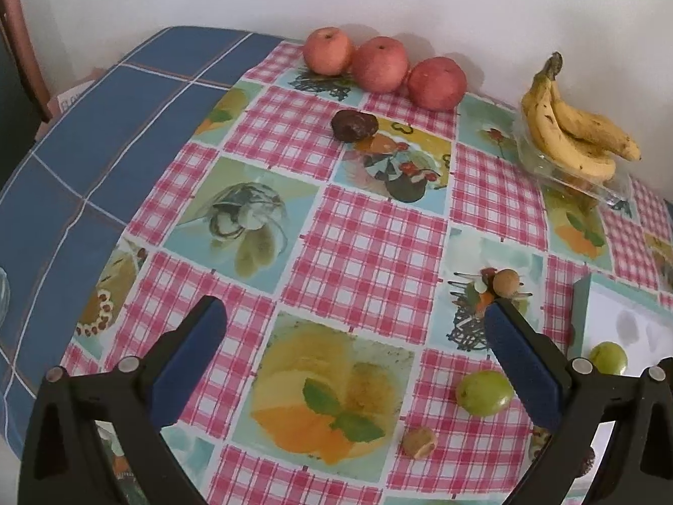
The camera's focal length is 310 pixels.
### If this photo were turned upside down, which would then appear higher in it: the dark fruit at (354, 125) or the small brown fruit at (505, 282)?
the small brown fruit

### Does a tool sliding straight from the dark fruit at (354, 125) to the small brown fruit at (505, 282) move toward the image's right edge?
yes

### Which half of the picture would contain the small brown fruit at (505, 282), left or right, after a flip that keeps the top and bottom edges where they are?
left

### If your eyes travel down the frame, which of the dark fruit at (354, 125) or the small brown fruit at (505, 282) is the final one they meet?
the small brown fruit

